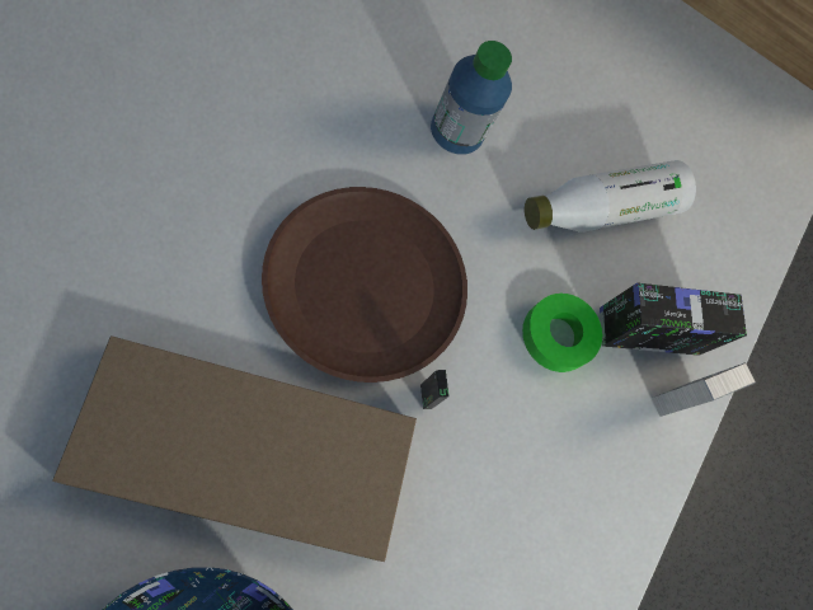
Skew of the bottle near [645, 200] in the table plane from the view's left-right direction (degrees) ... 16°
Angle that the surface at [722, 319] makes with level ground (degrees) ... 0°
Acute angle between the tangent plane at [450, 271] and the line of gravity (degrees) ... 63°
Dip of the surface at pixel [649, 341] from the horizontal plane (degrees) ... 90°
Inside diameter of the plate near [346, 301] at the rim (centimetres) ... 17cm
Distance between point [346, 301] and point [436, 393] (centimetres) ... 12cm
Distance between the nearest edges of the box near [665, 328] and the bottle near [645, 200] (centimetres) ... 7cm
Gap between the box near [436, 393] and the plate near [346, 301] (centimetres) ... 1cm
